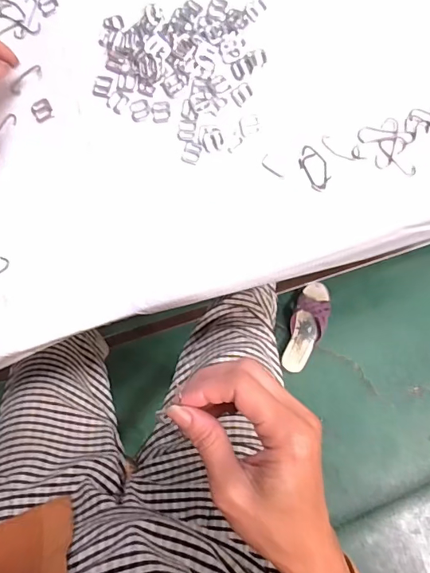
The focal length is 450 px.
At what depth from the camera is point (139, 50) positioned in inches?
14.82

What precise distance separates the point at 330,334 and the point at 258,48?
0.833 m

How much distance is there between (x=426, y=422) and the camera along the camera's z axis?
1.100 metres

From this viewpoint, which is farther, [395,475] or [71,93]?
[395,475]

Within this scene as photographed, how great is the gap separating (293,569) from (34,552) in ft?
0.820

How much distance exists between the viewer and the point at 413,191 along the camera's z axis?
358 mm

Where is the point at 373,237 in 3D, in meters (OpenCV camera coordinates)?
(0.129, -0.040, 0.365)

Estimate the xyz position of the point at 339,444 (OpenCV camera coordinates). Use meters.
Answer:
(0.306, 0.388, 1.099)

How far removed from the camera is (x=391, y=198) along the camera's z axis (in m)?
0.359

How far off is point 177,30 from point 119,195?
14.8 centimetres

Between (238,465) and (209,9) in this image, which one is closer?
(238,465)

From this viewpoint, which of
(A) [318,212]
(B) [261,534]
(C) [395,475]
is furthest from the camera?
(C) [395,475]

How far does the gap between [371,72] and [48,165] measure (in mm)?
281

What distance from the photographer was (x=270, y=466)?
0.237 metres

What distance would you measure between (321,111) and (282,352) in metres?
0.823

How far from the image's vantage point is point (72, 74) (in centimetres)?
38.7

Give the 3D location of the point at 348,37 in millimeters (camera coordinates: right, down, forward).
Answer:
(111, -208, 374)

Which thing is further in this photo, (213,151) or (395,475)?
(395,475)

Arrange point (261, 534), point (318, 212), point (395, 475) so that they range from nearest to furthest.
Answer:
1. point (261, 534)
2. point (318, 212)
3. point (395, 475)

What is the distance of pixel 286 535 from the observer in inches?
9.34

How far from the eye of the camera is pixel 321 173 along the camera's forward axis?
36.2 cm

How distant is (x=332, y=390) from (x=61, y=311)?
34.48 inches

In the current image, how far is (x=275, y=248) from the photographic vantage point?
366mm
